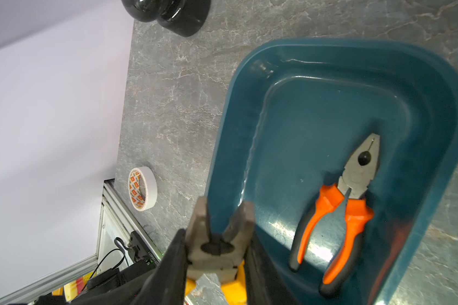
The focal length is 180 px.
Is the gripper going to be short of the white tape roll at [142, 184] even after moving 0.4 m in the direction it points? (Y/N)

N

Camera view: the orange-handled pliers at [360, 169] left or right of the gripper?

right

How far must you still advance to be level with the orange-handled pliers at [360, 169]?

about 0.08 m

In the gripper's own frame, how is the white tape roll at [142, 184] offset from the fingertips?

left 0.16 m, then down 0.19 m, then forward 0.26 m

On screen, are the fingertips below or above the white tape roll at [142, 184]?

below

